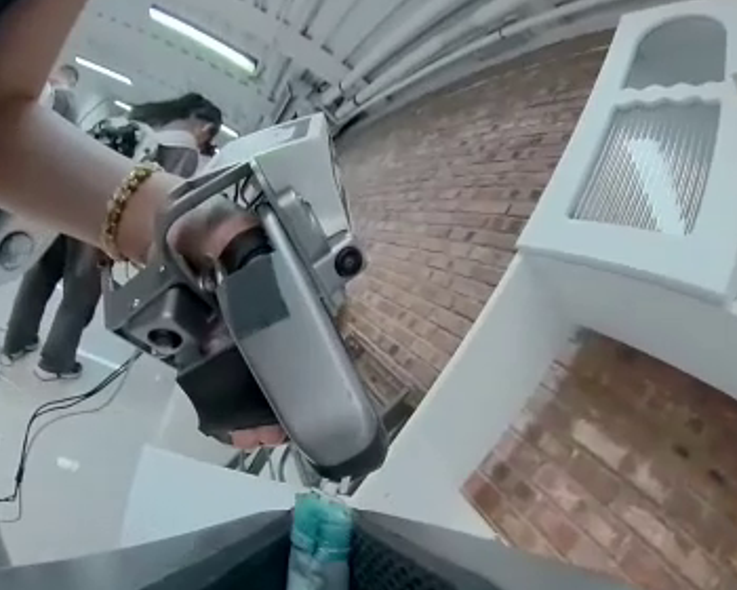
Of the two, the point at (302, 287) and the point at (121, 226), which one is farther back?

The point at (121, 226).

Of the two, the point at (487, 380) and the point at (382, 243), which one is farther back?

The point at (382, 243).

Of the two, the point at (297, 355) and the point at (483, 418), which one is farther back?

The point at (483, 418).

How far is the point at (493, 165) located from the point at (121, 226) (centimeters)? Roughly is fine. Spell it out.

One hundred twenty-seven centimetres.

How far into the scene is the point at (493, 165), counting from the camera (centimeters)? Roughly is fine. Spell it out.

One hundred eighteen centimetres.

